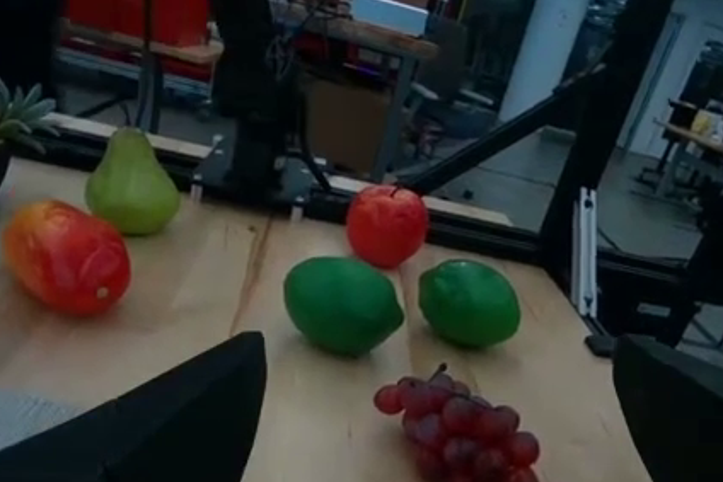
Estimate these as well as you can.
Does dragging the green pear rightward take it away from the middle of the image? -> no
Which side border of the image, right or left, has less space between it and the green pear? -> left
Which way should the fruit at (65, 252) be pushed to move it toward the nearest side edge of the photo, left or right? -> left
